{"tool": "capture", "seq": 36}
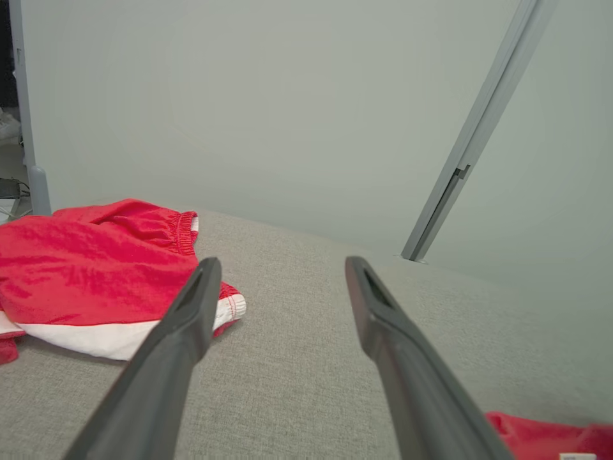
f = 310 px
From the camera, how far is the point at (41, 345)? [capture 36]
21.8 cm
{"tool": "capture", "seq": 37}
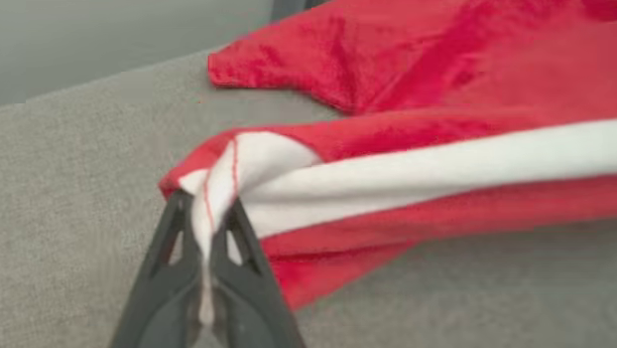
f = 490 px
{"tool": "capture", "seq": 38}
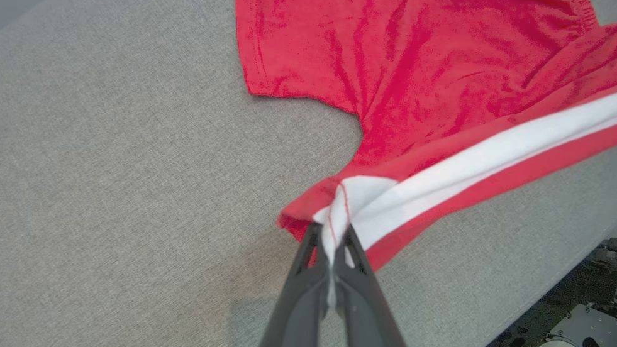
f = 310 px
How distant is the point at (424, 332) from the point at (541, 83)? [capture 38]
23.2 cm
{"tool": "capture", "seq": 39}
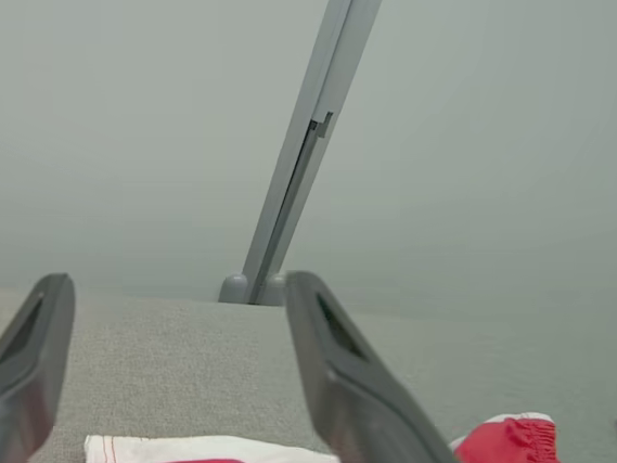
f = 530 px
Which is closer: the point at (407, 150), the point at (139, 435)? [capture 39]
the point at (139, 435)
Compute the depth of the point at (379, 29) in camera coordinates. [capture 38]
26.3 cm
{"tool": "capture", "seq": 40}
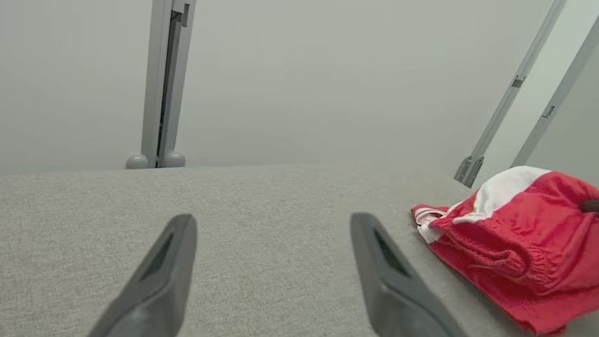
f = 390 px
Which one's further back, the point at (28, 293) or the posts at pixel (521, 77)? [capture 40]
the posts at pixel (521, 77)
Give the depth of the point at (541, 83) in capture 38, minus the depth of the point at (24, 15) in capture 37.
-20.0 cm
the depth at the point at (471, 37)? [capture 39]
76.5 cm
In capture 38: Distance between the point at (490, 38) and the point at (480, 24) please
1.6 cm
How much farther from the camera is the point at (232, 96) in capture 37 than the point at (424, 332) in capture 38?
5.2 cm
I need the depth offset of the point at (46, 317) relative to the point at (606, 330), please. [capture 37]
-3.9 cm
